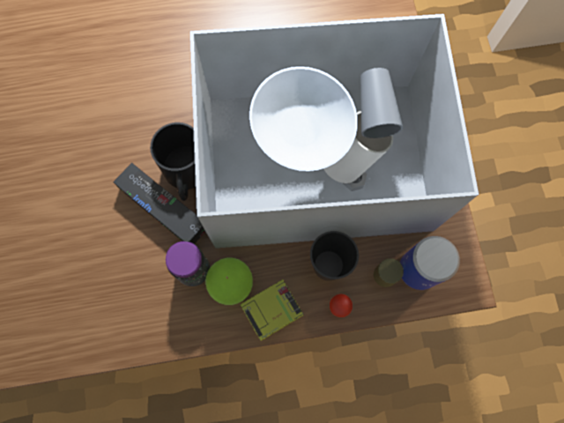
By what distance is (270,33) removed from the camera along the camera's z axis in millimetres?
826

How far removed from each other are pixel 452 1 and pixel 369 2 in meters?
0.989

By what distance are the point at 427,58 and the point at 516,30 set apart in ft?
3.420

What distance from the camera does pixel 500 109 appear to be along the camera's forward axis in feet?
5.866

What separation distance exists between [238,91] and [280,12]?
216 mm

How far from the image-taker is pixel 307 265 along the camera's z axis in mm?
934

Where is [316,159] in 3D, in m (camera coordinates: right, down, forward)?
(0.056, -0.082, 0.832)

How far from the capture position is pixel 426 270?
0.822 metres

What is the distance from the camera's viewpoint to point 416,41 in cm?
88.2

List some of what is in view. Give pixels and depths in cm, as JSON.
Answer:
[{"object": "bowl", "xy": [303, 118], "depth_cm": 85.5}, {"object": "mug", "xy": [175, 155], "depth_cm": 98.5}, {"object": "cup", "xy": [378, 105], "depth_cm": 81.4}, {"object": "ball", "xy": [341, 305], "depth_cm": 87.6}]

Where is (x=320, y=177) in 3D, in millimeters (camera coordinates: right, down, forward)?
(72, -63, 976)

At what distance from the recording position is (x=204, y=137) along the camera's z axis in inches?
33.34

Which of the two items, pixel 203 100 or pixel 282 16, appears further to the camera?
pixel 282 16

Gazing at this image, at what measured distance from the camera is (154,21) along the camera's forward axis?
1.069 m

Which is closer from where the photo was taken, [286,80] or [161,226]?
[286,80]

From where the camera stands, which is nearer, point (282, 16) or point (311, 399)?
point (282, 16)

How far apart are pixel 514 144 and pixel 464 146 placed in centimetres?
112.1

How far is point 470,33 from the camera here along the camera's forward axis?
6.130 ft
